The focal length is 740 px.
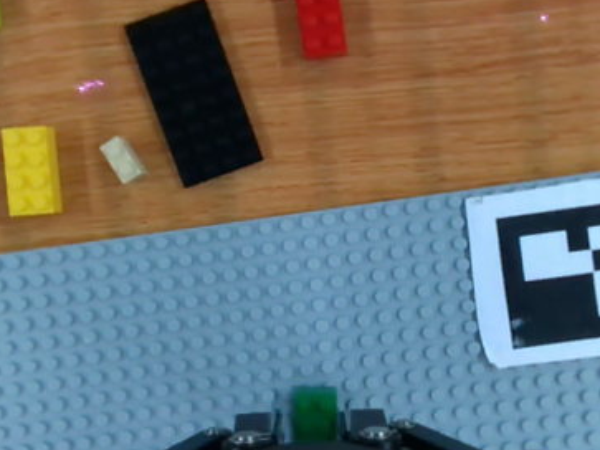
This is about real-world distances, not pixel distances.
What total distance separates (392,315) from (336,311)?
21 mm

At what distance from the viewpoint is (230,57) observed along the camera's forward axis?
28.2 centimetres

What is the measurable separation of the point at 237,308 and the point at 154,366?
3.8cm

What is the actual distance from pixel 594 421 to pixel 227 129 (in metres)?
0.177

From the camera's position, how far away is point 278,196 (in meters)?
0.284

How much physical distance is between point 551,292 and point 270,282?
0.347 feet

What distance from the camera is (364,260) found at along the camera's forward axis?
28.2 centimetres

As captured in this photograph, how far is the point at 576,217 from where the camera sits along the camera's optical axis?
10.91 inches

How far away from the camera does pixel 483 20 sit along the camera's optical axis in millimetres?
278

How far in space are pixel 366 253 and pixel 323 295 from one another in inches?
0.89

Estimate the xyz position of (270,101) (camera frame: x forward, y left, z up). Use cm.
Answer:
(28.3, 1.1, 4.7)

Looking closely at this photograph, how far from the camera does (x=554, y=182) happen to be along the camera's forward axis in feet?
0.915

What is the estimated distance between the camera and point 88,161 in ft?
0.938

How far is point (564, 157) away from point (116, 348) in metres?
0.184

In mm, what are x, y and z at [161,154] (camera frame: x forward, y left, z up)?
(285, 53, 27)

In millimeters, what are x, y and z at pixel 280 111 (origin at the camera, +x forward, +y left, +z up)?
(283, 7, 43)

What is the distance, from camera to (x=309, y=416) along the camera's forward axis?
27.4 centimetres

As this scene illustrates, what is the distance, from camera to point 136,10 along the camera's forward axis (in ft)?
0.929
